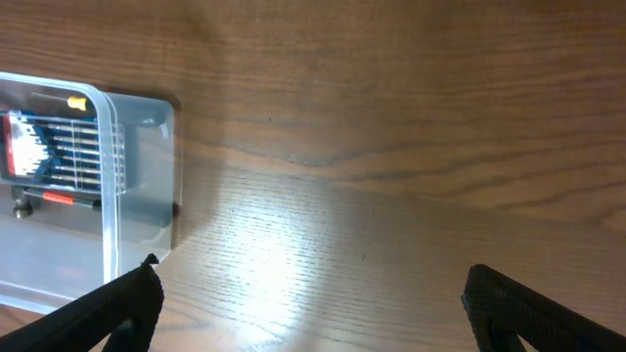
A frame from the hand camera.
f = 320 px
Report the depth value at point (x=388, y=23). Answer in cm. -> 25.4 cm
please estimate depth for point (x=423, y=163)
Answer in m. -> 0.272 m
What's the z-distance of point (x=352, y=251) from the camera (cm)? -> 30.1 cm
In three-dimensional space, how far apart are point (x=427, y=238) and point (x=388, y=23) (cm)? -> 18.6 cm
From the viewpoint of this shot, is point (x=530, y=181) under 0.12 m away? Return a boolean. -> false
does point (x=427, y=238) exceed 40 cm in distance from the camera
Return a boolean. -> false
